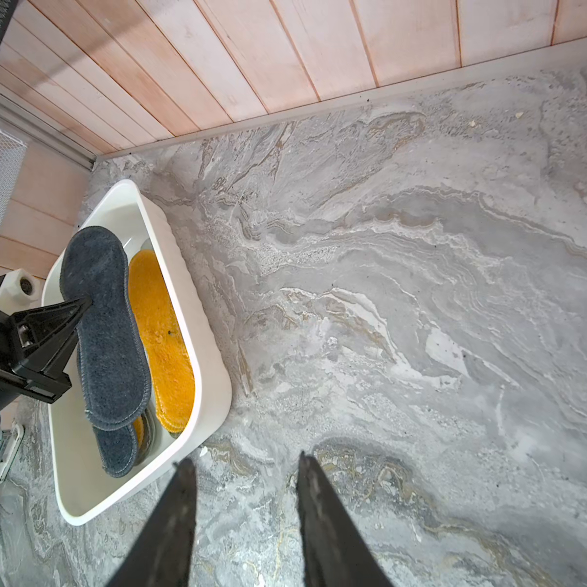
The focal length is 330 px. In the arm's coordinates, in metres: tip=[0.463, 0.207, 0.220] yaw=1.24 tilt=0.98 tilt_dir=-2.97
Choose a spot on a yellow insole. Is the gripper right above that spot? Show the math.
Yellow insole: at (169, 363)
Spot straight below the gripper: (406, 441)
Error right in the image ≈ -0.231 m
Error up in the image ≈ 0.068 m
Image right, in the arm's axes = (cos(yaw), sin(yaw)) = (cos(1.24), sin(1.24)) = (0.325, 0.946)
Image up, in the arm's axes = (-sin(yaw), cos(yaw)) = (-0.946, 0.325)
Move = error right × image right + error up × image up = -0.231 × (0.325, 0.946) + 0.068 × (-0.946, 0.325) = (-0.139, -0.196) m
Target = tip + move = (0.463, 0.207) + (-0.139, -0.196) = (0.324, 0.011) m
Distance to move = √((-0.139)² + (-0.196)²) = 0.240 m
Lined up (within 0.02 m)? 0.240 ≥ 0.02, so no
